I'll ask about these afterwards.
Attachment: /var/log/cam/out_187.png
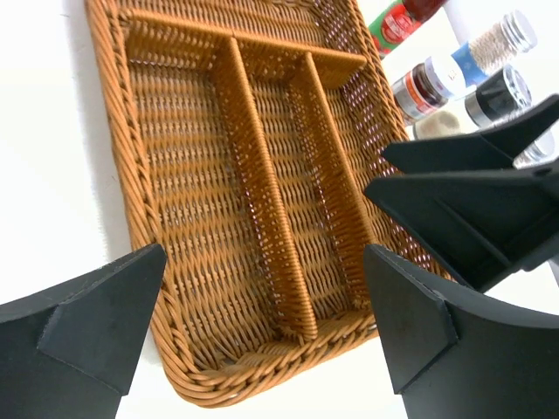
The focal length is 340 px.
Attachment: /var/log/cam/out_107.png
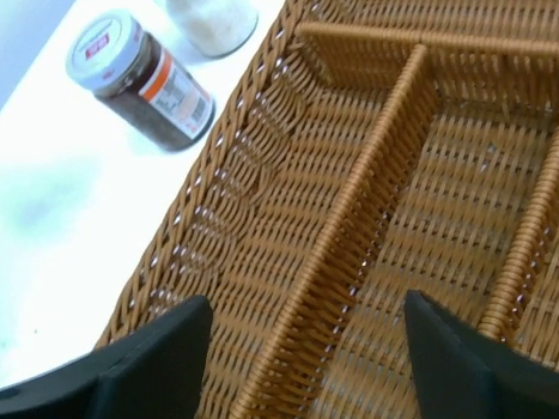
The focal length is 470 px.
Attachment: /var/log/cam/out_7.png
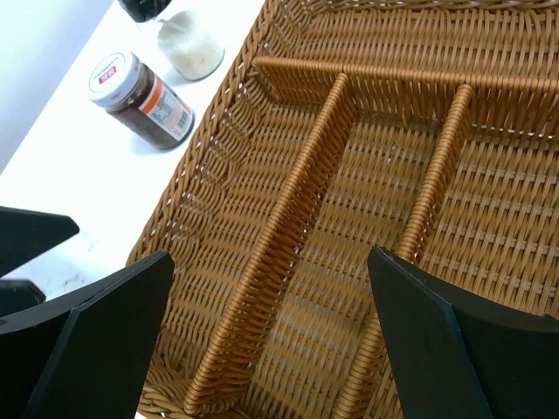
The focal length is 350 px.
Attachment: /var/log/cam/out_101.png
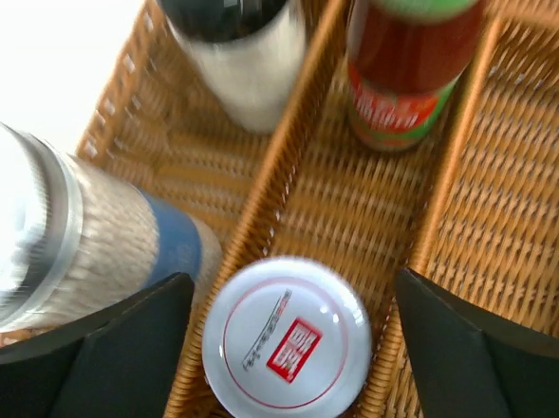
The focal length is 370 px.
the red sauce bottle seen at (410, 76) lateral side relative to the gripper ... Right
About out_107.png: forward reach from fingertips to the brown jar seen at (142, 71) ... 21.9 cm
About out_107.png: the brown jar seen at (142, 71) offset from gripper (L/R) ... 11.8 cm to the left
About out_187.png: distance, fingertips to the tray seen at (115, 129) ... 13.5 cm
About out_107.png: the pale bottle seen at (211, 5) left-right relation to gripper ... Left
